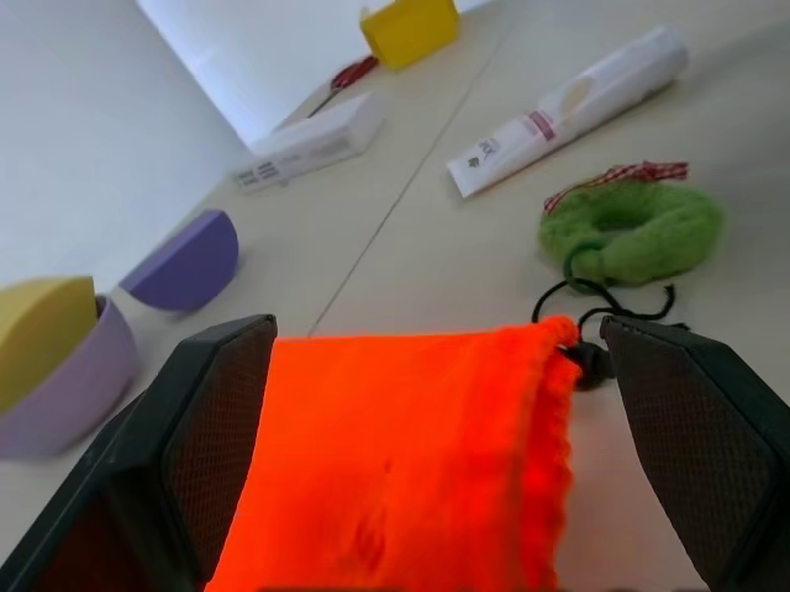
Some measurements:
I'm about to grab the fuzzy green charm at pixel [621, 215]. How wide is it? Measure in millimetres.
70 mm

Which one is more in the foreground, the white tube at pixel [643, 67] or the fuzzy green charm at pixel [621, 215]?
The fuzzy green charm

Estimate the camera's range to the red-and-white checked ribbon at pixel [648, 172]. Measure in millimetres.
211 mm

